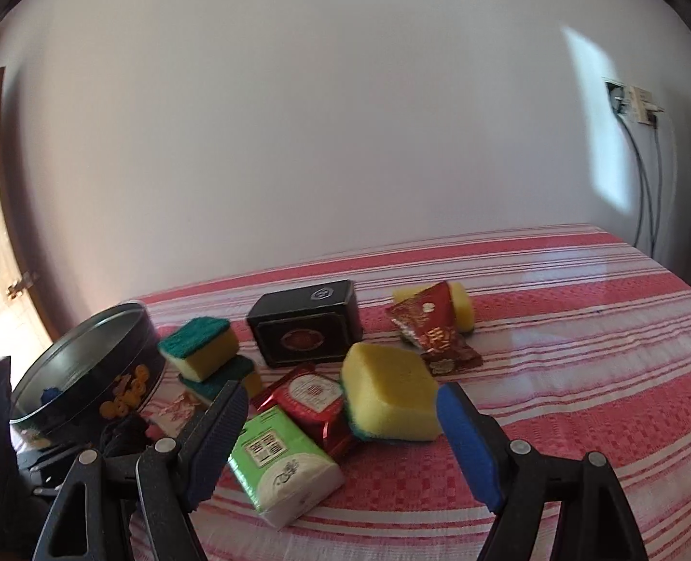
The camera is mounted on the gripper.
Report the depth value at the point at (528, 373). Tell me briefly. Roughly 6.5 inches from the viewpoint.
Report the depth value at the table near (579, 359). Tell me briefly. Roughly 6.2 inches from the viewpoint.
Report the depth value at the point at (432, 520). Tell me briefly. Roughly 3.9 inches from the viewpoint.
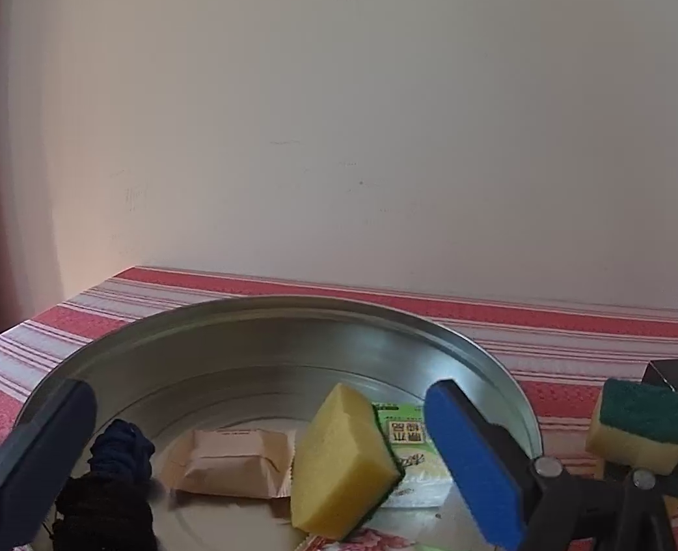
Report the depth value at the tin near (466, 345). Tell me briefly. Roughly 9.5 inches from the viewpoint.
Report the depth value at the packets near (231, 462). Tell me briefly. Roughly 7.3 inches from the viewpoint.
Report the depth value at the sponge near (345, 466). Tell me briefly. Roughly 5.7 inches from the viewpoint.
